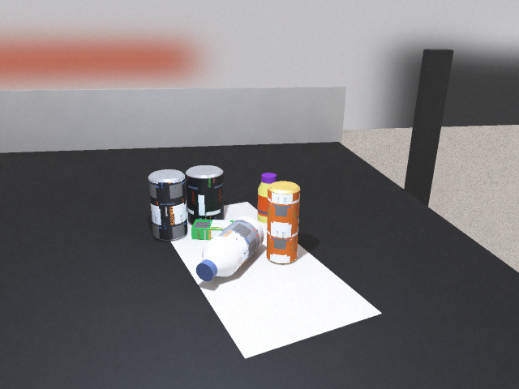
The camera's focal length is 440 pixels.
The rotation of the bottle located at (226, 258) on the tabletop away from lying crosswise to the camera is 66 degrees.
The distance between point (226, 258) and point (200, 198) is 20.7 cm.
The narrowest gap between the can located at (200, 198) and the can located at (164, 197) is 1.8 cm.
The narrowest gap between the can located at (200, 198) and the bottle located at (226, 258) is 8.4 cm.
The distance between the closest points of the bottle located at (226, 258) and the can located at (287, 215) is 0.9 cm.
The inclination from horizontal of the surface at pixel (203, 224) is 2 degrees.
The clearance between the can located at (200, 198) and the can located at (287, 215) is 14.8 cm.
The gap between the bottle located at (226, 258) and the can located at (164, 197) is 9.4 cm.
